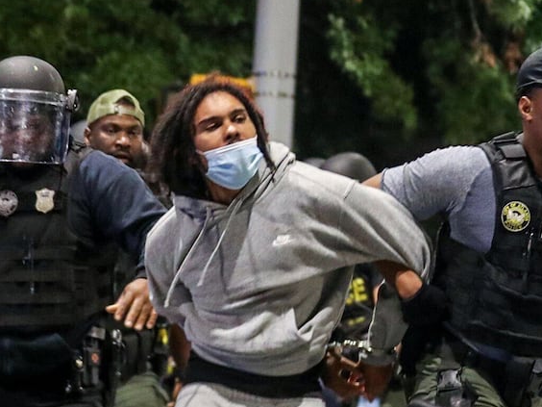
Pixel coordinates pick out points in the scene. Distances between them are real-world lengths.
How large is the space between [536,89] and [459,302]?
2.37 feet

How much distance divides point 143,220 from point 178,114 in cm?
159

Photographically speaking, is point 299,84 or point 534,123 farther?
point 299,84

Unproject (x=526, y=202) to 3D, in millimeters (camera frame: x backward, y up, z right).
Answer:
(-12168, 3, 792)

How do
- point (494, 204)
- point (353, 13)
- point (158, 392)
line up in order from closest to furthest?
point (494, 204) → point (158, 392) → point (353, 13)

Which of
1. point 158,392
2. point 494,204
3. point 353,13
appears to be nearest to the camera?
point 494,204

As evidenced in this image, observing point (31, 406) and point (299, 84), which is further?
point (299, 84)

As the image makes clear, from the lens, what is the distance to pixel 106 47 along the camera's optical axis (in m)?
25.7

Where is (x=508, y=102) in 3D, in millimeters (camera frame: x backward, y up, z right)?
(-28133, 724, 1707)

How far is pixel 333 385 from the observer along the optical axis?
12.1 metres

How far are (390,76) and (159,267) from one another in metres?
15.9

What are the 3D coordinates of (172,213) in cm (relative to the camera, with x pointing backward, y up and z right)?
(-1222, -3, -31)

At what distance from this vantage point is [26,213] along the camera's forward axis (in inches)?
544

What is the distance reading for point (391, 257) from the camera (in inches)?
461

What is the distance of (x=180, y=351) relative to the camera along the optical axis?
43.7ft

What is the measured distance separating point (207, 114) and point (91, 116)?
449cm

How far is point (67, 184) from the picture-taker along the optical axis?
1389cm

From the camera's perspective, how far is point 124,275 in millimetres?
16050

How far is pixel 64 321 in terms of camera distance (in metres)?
13.8

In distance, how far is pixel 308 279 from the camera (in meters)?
11.8

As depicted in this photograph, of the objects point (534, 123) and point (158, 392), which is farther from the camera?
point (158, 392)

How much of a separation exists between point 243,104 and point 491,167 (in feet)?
2.81

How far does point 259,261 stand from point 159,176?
0.63 metres
